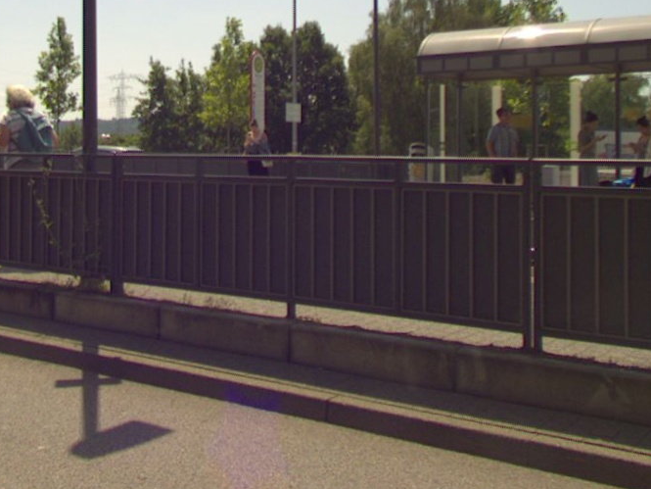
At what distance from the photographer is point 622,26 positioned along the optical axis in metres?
16.1

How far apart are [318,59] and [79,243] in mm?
68543

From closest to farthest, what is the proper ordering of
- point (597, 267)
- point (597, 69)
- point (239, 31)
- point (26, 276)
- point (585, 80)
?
point (597, 267)
point (26, 276)
point (597, 69)
point (585, 80)
point (239, 31)

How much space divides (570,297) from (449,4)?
208ft

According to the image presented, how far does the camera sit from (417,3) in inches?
2703

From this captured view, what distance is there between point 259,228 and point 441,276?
116 centimetres

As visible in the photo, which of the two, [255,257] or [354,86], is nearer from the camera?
[255,257]

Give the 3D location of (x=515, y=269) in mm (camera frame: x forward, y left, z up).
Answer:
(5252, -923, -110)

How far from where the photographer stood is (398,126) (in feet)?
217

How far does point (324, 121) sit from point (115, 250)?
65.4 metres

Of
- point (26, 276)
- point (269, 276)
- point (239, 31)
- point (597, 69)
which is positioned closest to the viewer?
point (269, 276)

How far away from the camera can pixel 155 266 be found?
640cm

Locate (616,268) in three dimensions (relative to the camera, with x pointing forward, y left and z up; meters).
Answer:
(5.05, -1.34, -0.09)

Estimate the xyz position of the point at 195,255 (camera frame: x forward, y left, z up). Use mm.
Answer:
(6297, 842, -75)

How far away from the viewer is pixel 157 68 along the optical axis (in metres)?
77.2

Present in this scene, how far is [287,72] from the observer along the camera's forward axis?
7202cm

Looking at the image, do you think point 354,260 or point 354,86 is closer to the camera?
point 354,260

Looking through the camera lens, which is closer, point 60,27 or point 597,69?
point 597,69

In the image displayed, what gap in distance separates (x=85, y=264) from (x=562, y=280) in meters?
3.23

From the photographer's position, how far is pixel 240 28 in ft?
145

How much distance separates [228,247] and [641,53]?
11.2 meters

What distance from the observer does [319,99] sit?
241ft

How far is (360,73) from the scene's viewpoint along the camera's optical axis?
65.5 m
